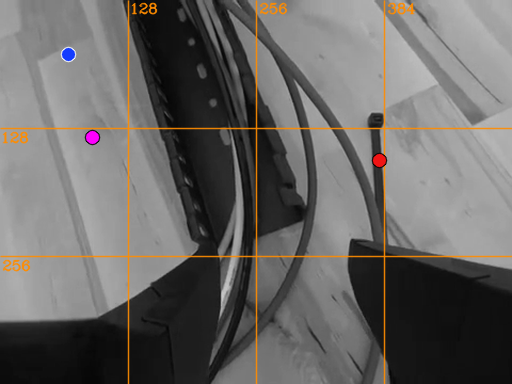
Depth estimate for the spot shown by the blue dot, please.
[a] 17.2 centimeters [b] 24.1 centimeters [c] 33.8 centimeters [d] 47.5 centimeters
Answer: b
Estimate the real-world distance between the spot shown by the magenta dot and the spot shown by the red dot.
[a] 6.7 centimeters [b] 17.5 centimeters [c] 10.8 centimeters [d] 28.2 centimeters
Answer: b
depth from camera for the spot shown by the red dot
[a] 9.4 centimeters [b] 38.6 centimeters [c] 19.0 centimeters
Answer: c
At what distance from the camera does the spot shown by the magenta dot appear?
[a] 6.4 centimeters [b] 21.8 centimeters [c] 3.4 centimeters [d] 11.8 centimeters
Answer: b
